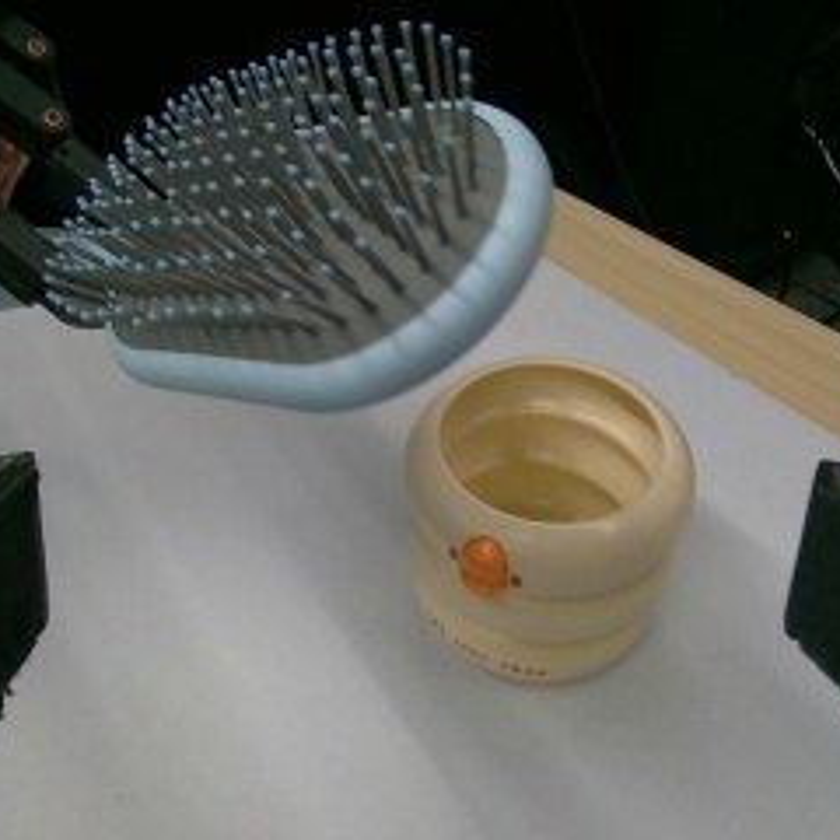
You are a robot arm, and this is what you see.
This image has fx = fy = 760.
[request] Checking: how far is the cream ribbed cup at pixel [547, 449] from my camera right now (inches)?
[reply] 12.7
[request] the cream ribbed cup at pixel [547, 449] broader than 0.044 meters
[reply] Yes
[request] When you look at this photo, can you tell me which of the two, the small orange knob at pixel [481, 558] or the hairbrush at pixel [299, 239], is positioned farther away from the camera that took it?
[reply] small orange knob
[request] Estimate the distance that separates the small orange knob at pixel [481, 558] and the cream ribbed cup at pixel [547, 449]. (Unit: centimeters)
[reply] 9.1
